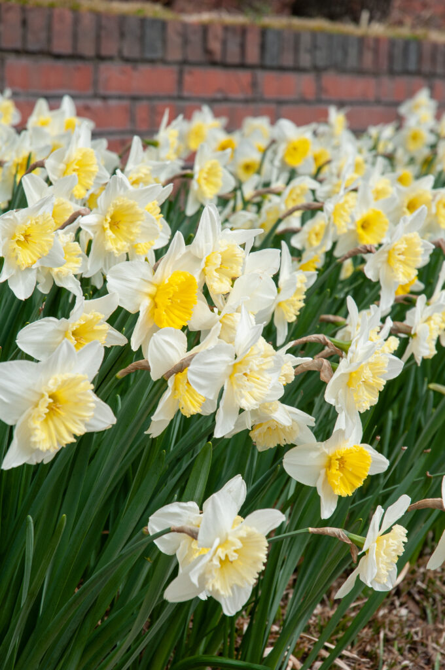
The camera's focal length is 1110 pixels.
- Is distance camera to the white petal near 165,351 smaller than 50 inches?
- yes
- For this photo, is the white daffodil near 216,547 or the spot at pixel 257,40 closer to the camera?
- the white daffodil near 216,547
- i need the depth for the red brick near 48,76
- 228.3 centimeters
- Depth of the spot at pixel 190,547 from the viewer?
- 85.2 centimeters
